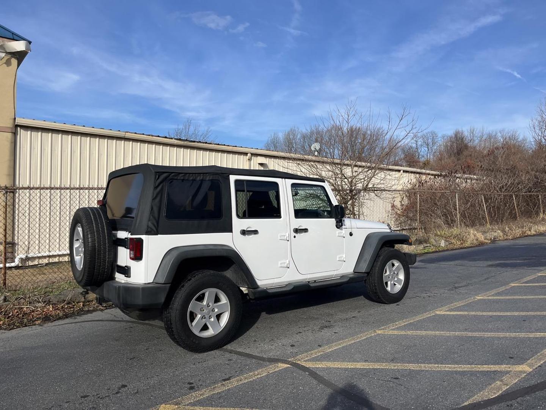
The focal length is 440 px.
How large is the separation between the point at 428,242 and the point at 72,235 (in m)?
11.5

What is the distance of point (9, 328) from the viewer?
222 inches

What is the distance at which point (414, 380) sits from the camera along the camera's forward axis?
12.2 feet

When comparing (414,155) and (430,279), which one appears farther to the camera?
(414,155)

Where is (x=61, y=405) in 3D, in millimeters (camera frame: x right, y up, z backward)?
(-1664, -1580, -3439)

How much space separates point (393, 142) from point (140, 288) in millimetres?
9621

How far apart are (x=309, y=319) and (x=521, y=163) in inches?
804

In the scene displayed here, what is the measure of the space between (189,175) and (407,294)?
429 centimetres

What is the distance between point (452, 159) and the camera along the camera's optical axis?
35.2 m

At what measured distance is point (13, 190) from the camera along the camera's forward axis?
7.45m

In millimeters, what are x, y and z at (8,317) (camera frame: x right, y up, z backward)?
(-3628, -1542, -5984)

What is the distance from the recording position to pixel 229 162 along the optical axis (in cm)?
1212

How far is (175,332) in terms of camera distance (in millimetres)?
4375

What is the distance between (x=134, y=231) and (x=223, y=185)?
3.75 feet

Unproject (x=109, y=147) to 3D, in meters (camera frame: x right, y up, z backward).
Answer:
(-3.81, 1.33, -10.12)

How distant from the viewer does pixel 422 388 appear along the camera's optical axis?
3.56 metres

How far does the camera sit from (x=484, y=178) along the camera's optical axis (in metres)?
18.9

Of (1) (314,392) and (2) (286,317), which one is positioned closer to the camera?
(1) (314,392)

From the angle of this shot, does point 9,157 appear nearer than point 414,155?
Yes

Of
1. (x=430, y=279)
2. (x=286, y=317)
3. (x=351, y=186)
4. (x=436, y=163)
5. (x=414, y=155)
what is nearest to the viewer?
(x=286, y=317)

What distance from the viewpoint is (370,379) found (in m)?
3.77

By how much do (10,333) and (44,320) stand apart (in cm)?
57

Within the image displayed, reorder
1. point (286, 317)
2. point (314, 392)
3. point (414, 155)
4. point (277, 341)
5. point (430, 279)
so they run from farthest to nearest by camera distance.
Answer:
1. point (414, 155)
2. point (430, 279)
3. point (286, 317)
4. point (277, 341)
5. point (314, 392)
